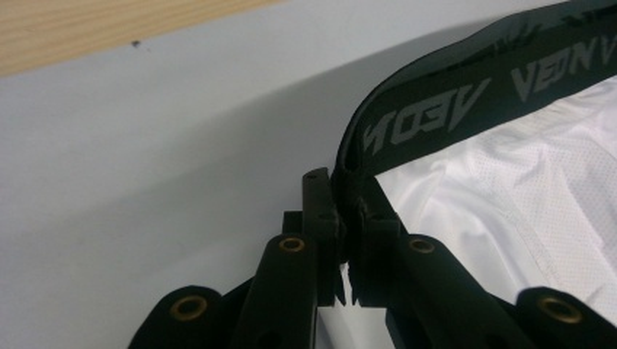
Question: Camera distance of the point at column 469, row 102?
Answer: 16.8 centimetres

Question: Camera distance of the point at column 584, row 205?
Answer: 19.0 centimetres

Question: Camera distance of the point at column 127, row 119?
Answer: 13.7 centimetres

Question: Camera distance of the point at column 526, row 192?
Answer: 18.0 centimetres

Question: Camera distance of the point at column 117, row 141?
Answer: 13.4 centimetres

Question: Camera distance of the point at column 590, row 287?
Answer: 18.0 centimetres

